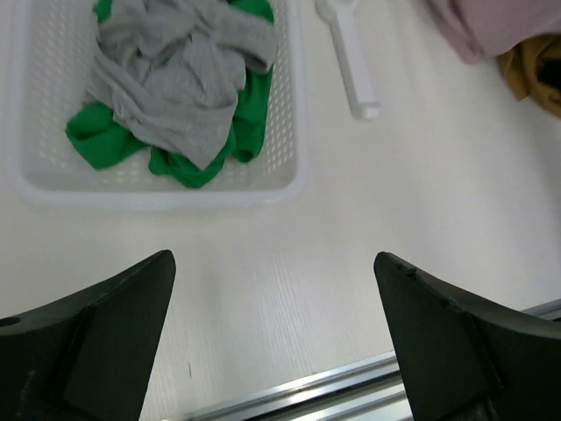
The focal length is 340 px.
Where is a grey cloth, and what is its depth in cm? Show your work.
Position in the image: (172, 59)
Edges: (99, 30), (237, 96)
Apparent size = √((237 - 99)² + (96 - 30)²) = 153 px
True size ≈ 13.4 cm
Depth = focal length × true size / apparent size = 340 × 13.4 / 153 = 29.8 cm
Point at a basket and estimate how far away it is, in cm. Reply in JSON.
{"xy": [53, 31], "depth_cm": 33.8}
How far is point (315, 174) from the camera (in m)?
0.445
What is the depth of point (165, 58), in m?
0.301
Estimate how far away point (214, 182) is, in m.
0.410
